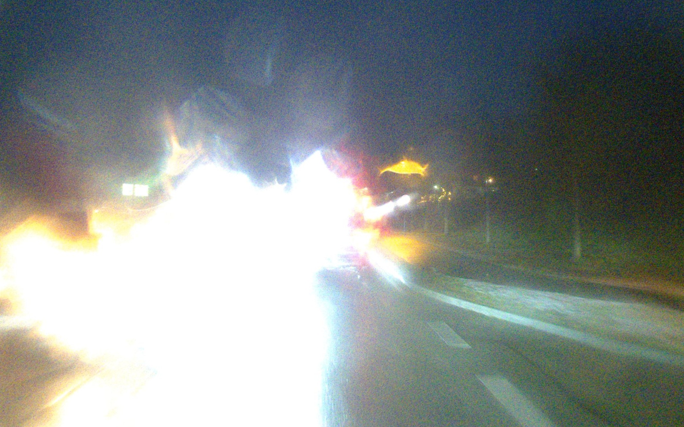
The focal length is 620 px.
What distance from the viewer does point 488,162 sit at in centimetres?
2931

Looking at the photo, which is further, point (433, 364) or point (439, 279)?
point (439, 279)

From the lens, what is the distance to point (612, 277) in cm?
1565

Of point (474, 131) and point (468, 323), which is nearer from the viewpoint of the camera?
point (468, 323)

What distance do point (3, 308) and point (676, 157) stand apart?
81.8 ft

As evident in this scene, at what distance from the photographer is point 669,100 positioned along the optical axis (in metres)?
25.5

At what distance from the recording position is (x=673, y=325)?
827cm

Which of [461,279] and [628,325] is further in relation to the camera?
[461,279]

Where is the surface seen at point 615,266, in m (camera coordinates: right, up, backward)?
(7.92, -1.45, -17.89)

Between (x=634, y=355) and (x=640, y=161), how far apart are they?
70.4ft

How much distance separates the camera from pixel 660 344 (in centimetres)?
729

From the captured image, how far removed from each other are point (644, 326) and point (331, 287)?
6.36 meters

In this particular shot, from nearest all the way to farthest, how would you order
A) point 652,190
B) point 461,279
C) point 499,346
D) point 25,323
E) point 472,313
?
point 25,323, point 499,346, point 472,313, point 461,279, point 652,190

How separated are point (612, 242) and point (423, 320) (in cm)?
1555

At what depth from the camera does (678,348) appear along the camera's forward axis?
22.3 feet

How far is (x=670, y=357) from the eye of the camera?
663 cm

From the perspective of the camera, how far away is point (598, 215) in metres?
26.1

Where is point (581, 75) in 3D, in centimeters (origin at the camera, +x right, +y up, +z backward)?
(660, 363, -1705)

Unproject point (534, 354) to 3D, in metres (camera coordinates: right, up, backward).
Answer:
(2.14, -1.50, -6.91)

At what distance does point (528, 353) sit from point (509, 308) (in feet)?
8.62

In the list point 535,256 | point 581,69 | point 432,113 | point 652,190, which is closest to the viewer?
point 581,69

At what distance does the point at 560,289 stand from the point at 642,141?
64.7 ft

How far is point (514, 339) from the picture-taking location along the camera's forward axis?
25.4 feet
